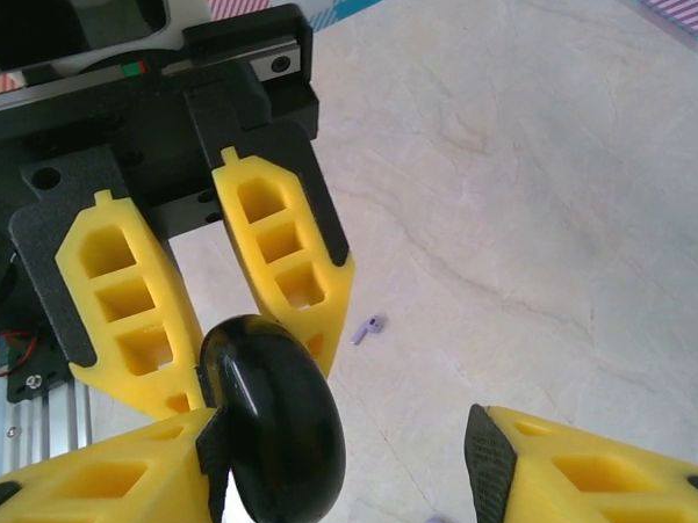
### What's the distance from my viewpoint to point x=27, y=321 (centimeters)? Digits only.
46.6

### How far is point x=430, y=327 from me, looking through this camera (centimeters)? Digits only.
39.6

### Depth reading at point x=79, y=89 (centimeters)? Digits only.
10.6

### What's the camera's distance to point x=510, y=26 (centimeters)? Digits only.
55.4

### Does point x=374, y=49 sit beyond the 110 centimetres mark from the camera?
No.

